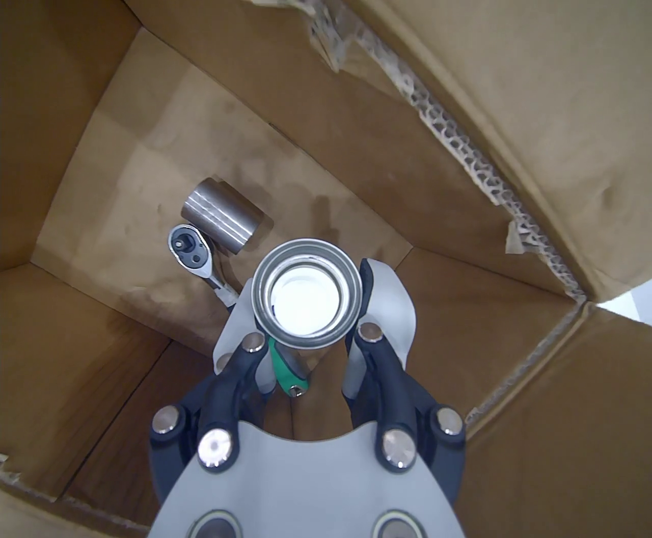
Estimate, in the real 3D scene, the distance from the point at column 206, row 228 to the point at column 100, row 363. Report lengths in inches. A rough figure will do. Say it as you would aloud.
Five inches

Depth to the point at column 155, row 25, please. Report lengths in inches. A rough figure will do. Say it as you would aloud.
Six inches

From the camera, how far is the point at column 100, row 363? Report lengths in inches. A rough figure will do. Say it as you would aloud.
Seven inches

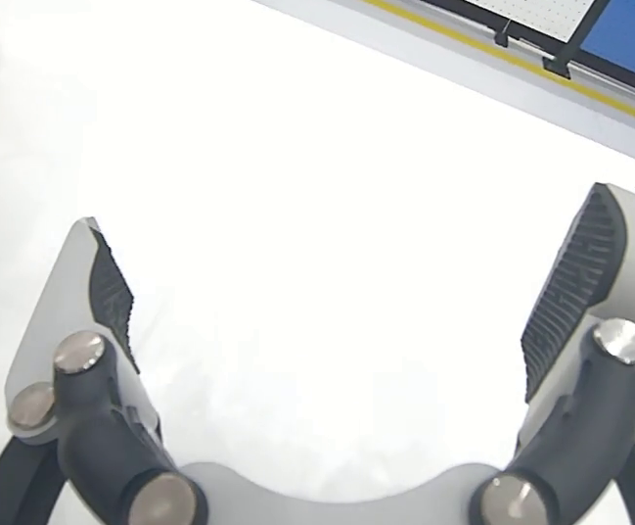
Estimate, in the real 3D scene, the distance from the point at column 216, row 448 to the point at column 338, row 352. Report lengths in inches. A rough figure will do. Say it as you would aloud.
Two inches

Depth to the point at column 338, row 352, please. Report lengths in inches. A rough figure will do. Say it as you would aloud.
Eight inches

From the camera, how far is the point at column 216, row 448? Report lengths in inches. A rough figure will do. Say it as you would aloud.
Seven inches

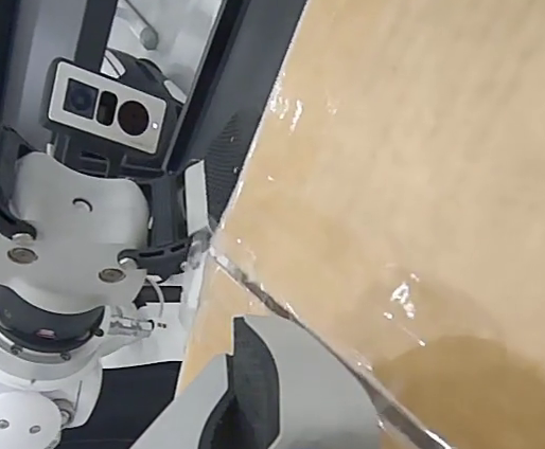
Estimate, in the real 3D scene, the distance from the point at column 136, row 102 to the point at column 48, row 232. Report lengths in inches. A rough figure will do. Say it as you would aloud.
Four inches

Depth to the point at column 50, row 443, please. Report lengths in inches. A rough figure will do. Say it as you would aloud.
Twelve inches

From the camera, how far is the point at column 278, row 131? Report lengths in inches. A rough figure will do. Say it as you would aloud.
Eight inches

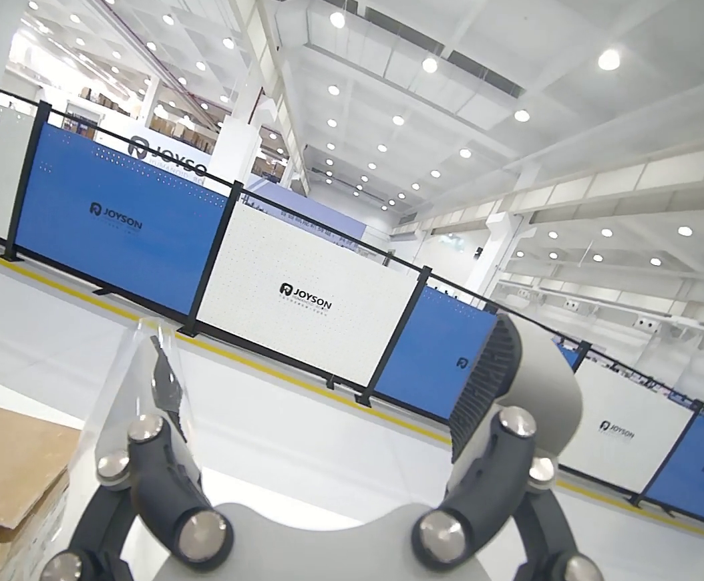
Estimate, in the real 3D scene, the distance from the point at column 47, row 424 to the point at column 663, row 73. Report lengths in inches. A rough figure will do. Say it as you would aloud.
Two hundred twenty-four inches

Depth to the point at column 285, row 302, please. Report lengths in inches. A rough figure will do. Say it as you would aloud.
Seventy-nine inches

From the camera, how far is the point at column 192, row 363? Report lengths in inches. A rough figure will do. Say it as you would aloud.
Seventy-three inches

